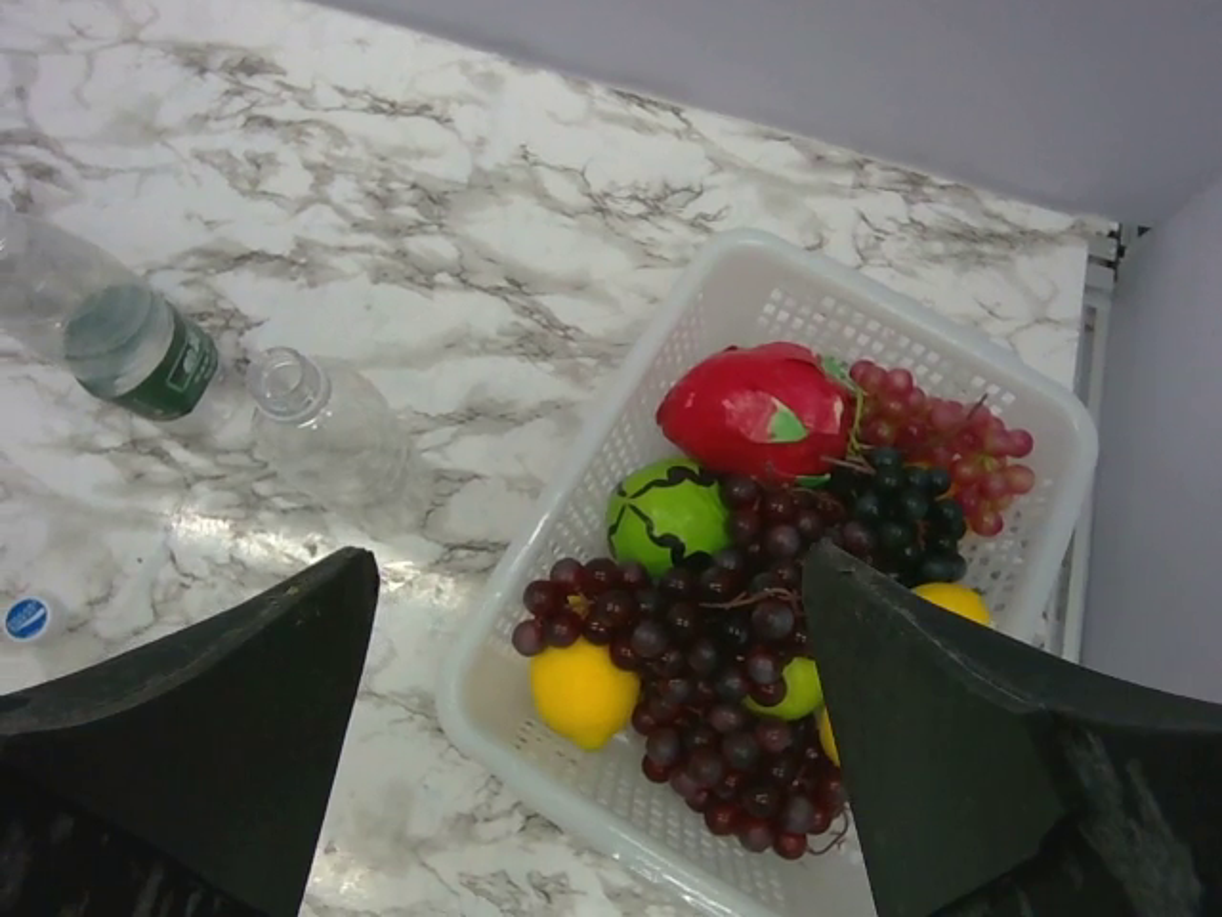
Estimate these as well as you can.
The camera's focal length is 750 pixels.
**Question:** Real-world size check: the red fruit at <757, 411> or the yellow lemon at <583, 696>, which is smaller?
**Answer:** The yellow lemon

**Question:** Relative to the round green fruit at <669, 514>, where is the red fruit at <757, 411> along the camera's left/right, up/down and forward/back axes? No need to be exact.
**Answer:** 5 centimeters to the right, 6 centimeters up, 1 centimeter forward

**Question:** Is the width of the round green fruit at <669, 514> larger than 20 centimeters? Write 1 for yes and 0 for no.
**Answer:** 0

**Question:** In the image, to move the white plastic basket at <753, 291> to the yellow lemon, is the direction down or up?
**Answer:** Down

